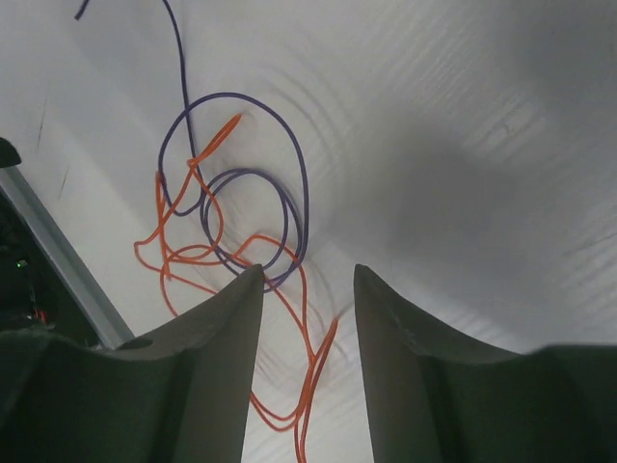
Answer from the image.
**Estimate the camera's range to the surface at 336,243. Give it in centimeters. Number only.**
17.2

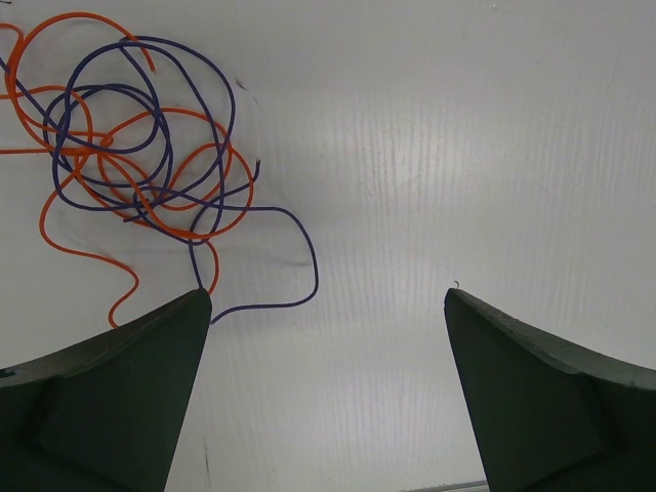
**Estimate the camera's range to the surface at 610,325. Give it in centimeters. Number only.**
25.5

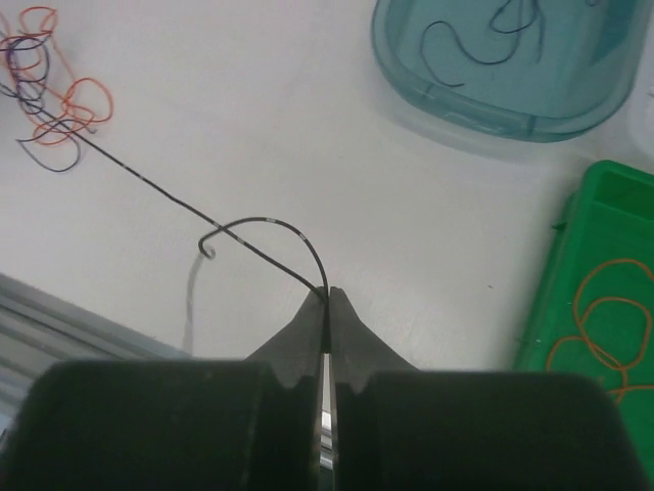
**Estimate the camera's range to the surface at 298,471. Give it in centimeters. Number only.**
6.5

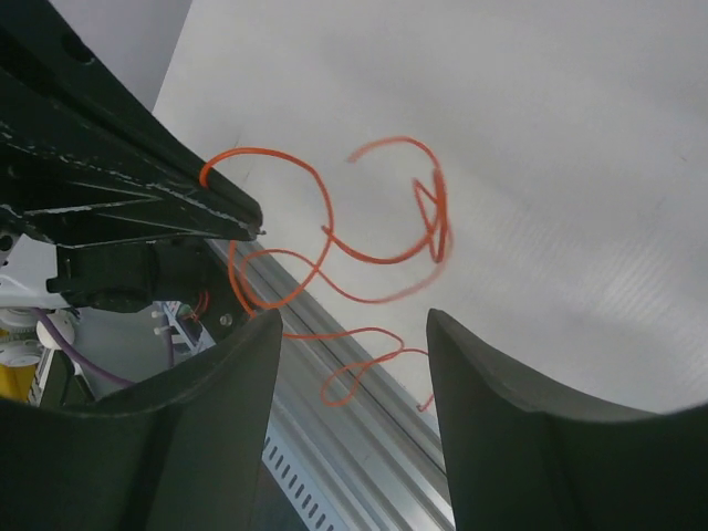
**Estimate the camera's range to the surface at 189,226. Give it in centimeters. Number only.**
16.4

